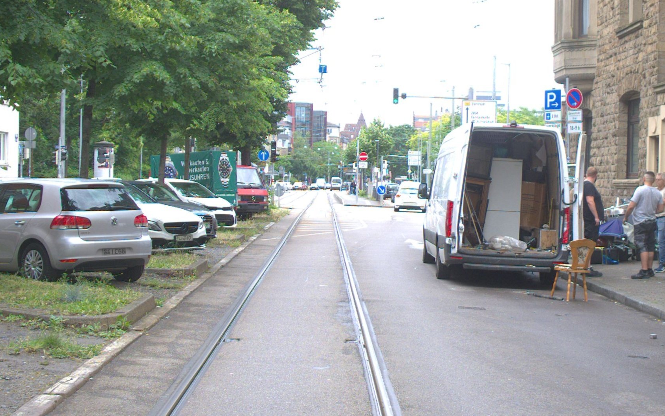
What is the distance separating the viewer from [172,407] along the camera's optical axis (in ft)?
30.4

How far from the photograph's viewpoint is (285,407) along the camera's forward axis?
913 cm

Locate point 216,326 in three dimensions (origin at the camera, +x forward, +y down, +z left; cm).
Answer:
(1420, 124, 122)

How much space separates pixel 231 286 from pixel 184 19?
4839 mm

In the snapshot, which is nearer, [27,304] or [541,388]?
[541,388]

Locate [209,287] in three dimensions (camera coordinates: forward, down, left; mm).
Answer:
(18803, 1103, 1716)

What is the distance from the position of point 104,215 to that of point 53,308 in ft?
14.8

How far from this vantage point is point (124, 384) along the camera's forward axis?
10057 mm

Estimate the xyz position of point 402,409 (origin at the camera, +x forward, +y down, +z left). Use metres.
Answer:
(9.35, 1.39, -0.48)

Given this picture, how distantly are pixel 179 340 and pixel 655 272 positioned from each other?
37.0 ft

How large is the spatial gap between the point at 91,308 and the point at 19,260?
523cm

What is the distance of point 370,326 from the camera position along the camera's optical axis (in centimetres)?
1465

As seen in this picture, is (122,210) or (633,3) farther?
(633,3)

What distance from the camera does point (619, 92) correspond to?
32.5 metres

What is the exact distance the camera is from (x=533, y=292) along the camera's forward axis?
20516mm

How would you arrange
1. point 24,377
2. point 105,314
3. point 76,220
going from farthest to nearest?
point 76,220
point 105,314
point 24,377

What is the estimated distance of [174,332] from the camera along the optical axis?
13653 millimetres

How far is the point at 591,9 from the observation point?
34.6m

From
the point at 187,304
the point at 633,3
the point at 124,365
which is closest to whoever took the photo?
the point at 124,365

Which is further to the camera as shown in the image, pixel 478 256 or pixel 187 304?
pixel 478 256

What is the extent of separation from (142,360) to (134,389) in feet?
5.10

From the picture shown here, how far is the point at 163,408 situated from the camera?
919 cm

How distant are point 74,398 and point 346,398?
1.93 meters
